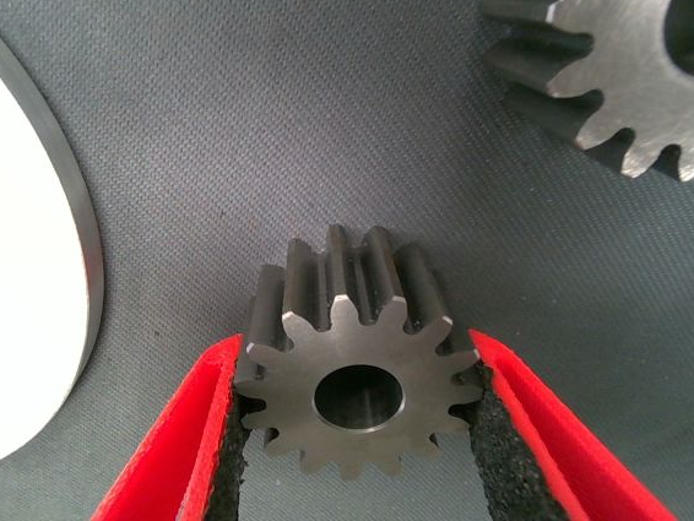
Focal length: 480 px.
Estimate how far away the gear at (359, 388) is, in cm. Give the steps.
True size: about 4.4 cm
Edges: (287, 256), (400, 462)
Apparent size = sqrt((400 - 287)^2 + (462 - 256)^2) = 235 px
Distance = focal length * true size / apparent size = 480 * 4.4 / 235 = 9.0 cm
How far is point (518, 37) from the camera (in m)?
0.073
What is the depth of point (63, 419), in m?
0.110
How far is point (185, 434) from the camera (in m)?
0.075
